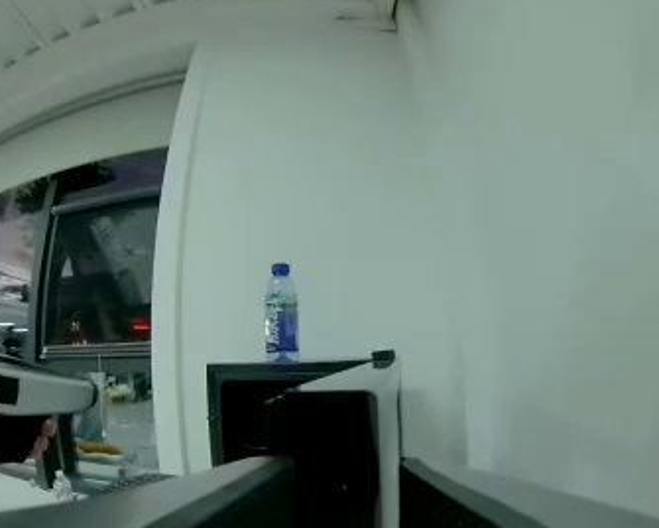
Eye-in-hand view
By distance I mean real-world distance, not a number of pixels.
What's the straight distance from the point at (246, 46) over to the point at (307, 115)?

0.63 m

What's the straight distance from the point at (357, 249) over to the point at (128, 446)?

1.41 m

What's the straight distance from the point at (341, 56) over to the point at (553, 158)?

1.20 m

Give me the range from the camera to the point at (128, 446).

1.12 m

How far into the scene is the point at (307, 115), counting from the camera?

1.21 m

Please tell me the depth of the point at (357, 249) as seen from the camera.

1.02 m

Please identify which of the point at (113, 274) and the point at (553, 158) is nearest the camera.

The point at (553, 158)

